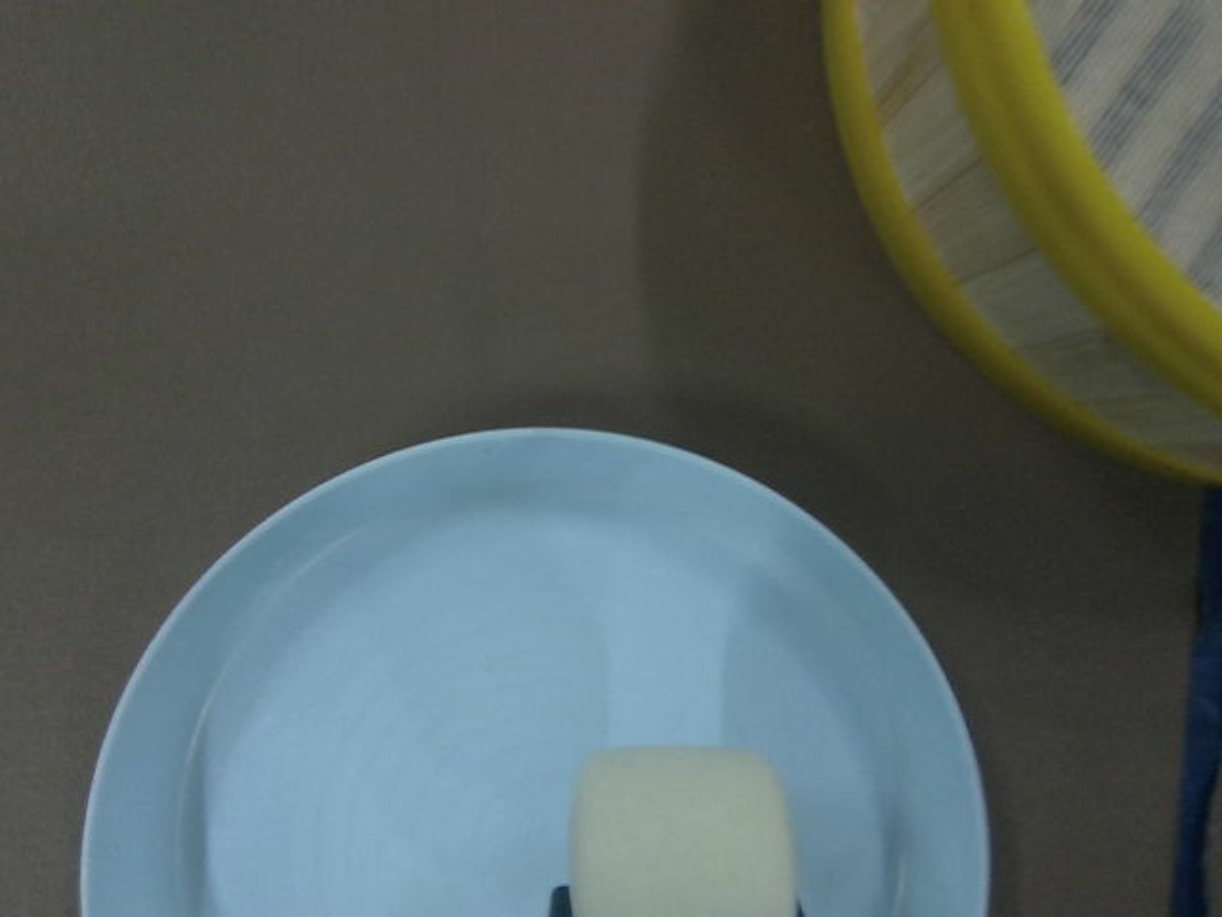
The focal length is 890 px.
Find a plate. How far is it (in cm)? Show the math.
Pixel: (422, 652)
Endpoints: (134, 672), (942, 672)
Span in pixels = 942 - 134 = 808 px
Actual span: about 16.2 cm
Distance from the camera = focal length * actual span / span in pixels = 890 * 16.2 / 808 = 17.8 cm
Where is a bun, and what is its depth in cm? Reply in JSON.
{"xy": [686, 833], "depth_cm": 13.1}
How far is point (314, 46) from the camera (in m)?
0.199
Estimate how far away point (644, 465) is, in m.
0.182
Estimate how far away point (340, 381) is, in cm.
20.0
